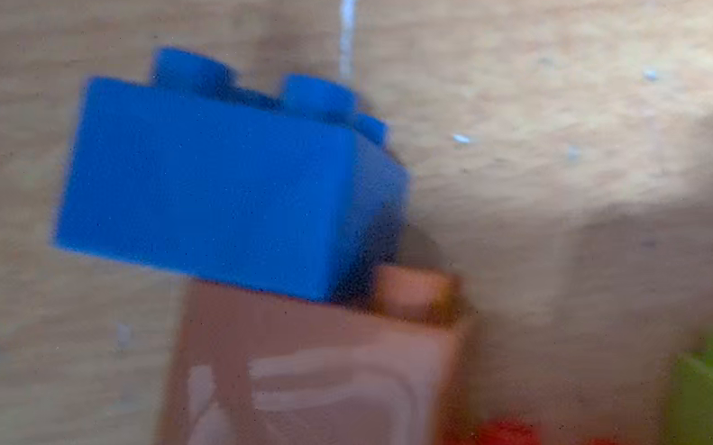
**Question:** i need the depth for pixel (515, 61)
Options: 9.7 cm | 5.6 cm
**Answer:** 9.7 cm

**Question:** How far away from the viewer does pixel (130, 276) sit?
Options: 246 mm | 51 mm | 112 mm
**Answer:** 112 mm

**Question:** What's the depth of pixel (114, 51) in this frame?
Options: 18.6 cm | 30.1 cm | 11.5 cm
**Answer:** 11.5 cm

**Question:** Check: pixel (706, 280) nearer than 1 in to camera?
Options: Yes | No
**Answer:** No

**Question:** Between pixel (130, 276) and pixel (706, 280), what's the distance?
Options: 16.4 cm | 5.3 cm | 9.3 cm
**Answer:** 9.3 cm

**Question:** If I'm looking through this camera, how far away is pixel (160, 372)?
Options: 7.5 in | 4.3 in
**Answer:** 4.3 in

